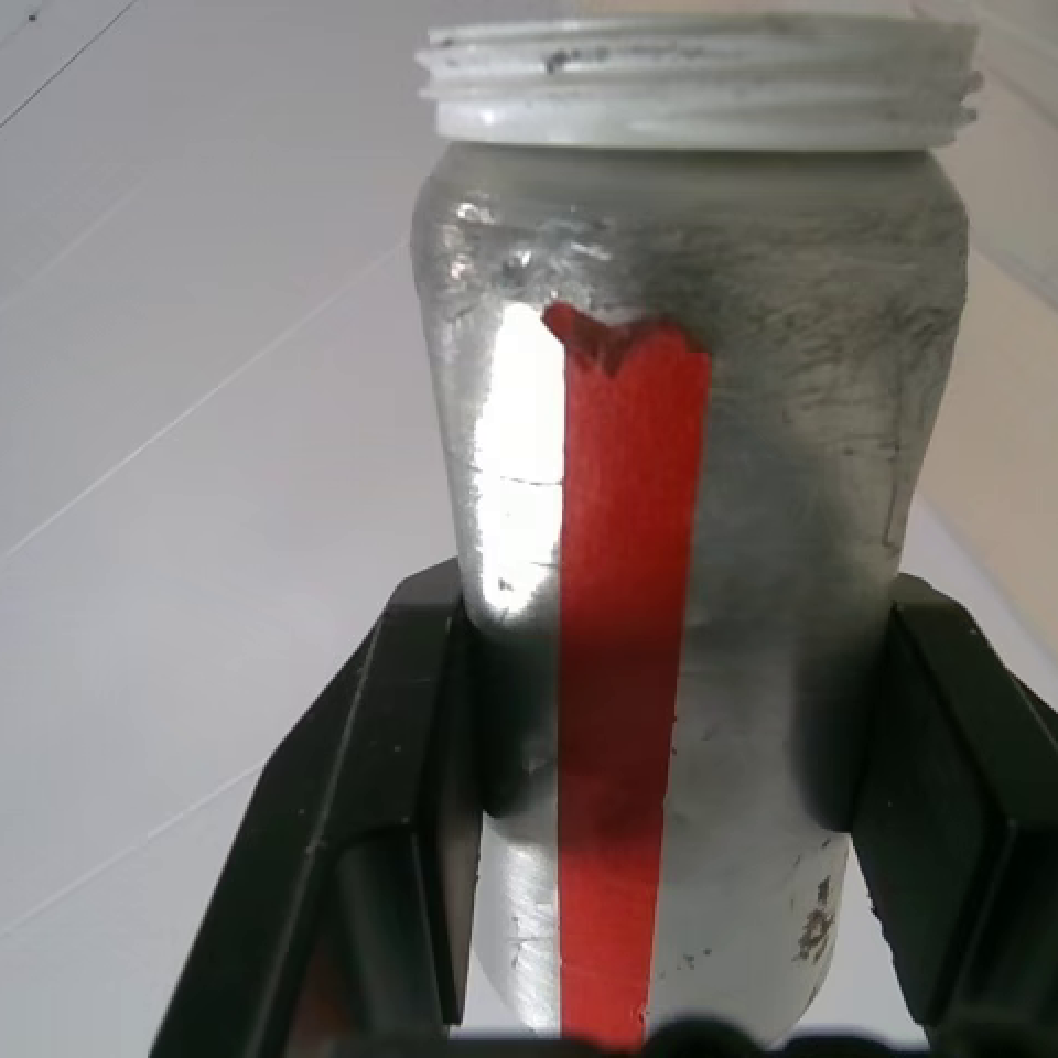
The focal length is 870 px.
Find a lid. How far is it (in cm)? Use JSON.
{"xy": [832, 78], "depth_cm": 5.5}
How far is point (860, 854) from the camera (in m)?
0.09
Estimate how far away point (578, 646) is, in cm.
6.9
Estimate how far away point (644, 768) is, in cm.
7.4
